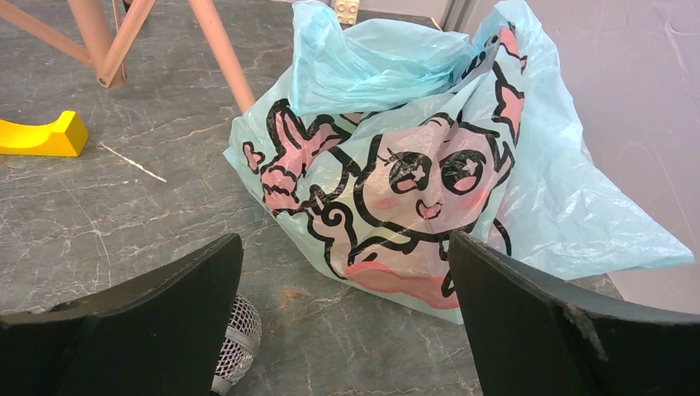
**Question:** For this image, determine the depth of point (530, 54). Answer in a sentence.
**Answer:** The depth is 231 millimeters.

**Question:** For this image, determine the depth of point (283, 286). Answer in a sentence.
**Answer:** The depth is 235 millimeters.

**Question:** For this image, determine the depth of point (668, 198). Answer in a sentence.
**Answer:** The depth is 284 millimeters.

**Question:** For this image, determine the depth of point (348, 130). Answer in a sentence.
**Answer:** The depth is 193 millimeters.

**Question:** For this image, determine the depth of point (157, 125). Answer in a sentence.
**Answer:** The depth is 307 millimeters.

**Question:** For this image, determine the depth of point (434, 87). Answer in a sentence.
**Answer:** The depth is 226 millimeters.

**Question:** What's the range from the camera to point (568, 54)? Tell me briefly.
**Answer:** About 368 millimeters from the camera.

